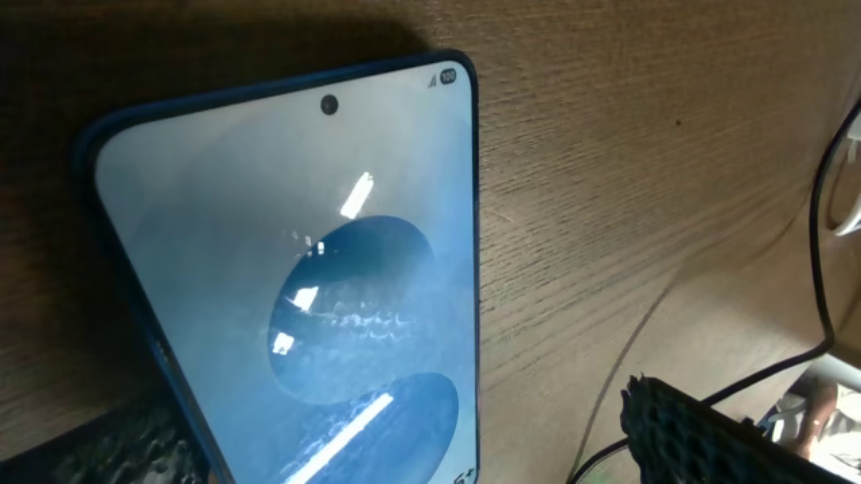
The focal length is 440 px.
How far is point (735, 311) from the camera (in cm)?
30.7
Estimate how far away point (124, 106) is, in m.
0.071
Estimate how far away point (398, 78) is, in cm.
8.1
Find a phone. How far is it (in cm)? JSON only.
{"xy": [279, 192], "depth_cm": 7.5}
